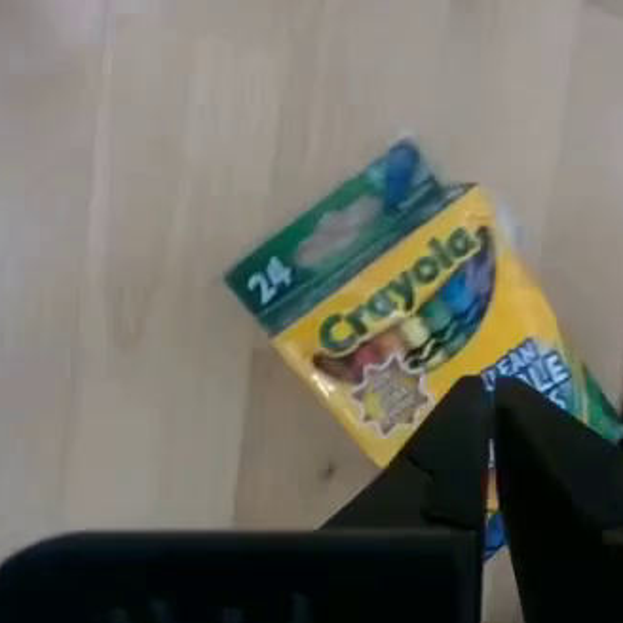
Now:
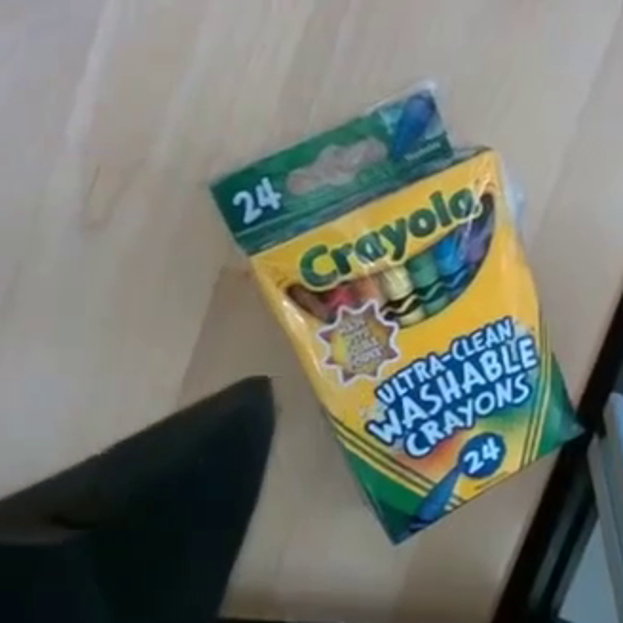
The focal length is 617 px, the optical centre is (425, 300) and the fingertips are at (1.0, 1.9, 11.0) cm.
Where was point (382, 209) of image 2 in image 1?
[385, 267]
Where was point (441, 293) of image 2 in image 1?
[458, 331]
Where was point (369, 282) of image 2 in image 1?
[387, 337]
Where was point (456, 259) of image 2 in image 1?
[465, 296]
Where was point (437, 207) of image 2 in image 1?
[436, 252]
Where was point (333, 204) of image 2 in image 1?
[340, 268]
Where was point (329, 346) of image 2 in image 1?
[363, 405]
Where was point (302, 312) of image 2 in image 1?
[331, 379]
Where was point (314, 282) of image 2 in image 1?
[336, 348]
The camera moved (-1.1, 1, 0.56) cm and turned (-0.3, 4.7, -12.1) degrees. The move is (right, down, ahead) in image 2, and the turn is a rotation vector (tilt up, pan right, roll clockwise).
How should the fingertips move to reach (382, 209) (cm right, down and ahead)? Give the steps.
Same point in image 1: (385, 267)
Lens distortion: small
Without the rotation = (385, 267) rotated by (0.3, -4.7, 12.1) degrees = (342, 250)
Shift in y = 250 − 209 = 41 px
Pixels from centre = 250 − 300 = -50 px
Depth = (focal length × move down − pixels from centre × move ahead) ÷ shift = (617 × 1 − (-50) × 0.56) ÷ 41 = (617 − (-28)) ÷ 41 = 645 ÷ 41 = 15.7 cm
Right of the camera = (x − centre x) × depth ÷ focal length = (382 − 425) × 15.7 ÷ 617 = -1.1 cm
Down from the camera = (y − centre y) × depth ÷ focal length = (209 − 300) × 15.7 ÷ 617 = -2.3 cm
From the fingertips = (right, down, depth) − fingertips = (-1.1, -2.3, 15.7) − (1.0, 1.9, 11.0) = (-2.1, -4.2, 4.7) cm
Between the fingers? no
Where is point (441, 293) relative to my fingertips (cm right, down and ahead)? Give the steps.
Same point in image 1: (458, 331)
Lens distortion: small
Without the rotation = (458, 331) rotated by (0.3, -4.7, 12.1) degrees = (401, 329)
Shift in x = 401 − 441 = -40 px
Pixels from centre = 401 − 425 = -24 px
Depth = (focal length × move right − pixels from centre × move ahead) ÷ shift = (617 × (-1.1) − (-24) × 0.56) ÷ (-40) = (-678.7 − (-13.44)) ÷ (-40) = -665.26 ÷ (-40) = 16.6 cm
Right of the camera = (x − centre x) × depth ÷ focal length = (441 − 425) × 16.6 ÷ 617 = 0.4 cm
Down from the camera = (y − centre y) × depth ÷ focal length = (293 − 300) × 16.6 ÷ 617 = -0.2 cm
From the fingertips = (right, down, depth) − fingertips = (0.4, -0.2, 16.6) − (1.0, 1.9, 11.0) = (-0.6, -2.1, 5.6) cm
Between the fingers? no
